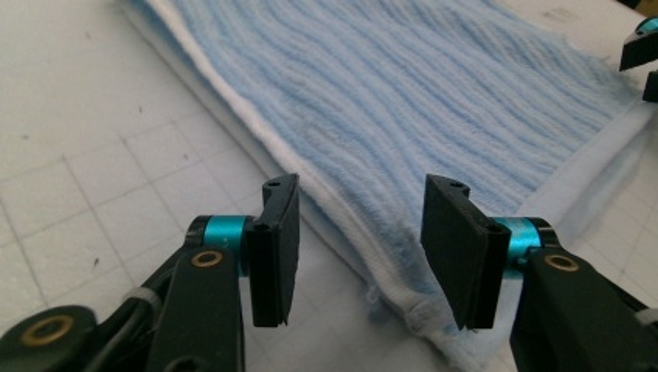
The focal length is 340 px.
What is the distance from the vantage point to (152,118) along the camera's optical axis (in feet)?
0.455

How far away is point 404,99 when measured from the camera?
180 mm

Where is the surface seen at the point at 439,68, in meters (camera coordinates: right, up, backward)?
(0.067, 0.071, -0.203)

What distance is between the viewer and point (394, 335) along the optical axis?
110mm

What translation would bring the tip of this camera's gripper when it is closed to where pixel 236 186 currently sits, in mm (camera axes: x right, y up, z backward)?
(-45, 7, -15)

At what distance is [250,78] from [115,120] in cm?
6.1

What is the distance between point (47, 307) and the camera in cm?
9.2

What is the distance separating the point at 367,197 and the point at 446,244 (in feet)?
0.124

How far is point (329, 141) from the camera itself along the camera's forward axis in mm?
148

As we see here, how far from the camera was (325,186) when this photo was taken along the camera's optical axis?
124mm

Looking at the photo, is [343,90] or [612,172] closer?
[343,90]

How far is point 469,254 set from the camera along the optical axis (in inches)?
2.88

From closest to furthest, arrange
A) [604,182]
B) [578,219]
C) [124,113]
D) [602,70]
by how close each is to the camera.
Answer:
[124,113], [578,219], [604,182], [602,70]

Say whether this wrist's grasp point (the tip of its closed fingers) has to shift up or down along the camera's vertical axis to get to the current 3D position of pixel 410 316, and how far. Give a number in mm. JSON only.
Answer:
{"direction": "down", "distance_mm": 33}

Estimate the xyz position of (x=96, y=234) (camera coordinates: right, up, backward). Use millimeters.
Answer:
(-74, -16, -107)

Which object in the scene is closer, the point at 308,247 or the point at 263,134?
the point at 308,247

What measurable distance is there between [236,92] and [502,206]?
128 mm

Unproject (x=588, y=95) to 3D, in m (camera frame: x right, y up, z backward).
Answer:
(0.177, 0.062, -0.227)

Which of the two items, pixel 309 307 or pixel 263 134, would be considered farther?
pixel 263 134

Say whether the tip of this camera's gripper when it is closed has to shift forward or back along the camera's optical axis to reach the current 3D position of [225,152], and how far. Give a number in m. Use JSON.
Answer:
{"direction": "forward", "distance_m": 0.024}

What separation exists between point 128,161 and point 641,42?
0.313 m

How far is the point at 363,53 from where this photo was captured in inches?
7.67

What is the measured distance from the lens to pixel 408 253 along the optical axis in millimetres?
106

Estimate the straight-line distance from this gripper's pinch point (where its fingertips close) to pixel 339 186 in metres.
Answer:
0.013

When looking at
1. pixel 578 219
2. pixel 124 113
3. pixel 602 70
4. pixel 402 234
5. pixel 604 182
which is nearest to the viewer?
pixel 402 234

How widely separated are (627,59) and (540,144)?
0.394 ft

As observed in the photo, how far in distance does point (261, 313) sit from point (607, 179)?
206mm
